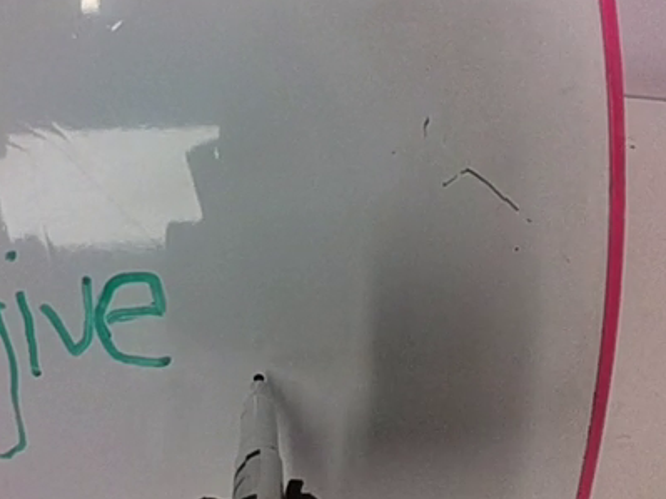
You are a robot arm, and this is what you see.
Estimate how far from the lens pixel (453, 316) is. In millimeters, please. The camera is 151 millimeters from pixel (453, 316).
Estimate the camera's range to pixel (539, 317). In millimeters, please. 154 millimeters.
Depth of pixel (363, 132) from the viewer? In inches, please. That's 5.4 inches.
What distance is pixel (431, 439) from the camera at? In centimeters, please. Roughly 15.9 centimeters from the viewpoint.
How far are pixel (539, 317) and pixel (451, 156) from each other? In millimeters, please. About 52 millimeters.
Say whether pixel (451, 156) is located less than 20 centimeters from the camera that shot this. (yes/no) Yes
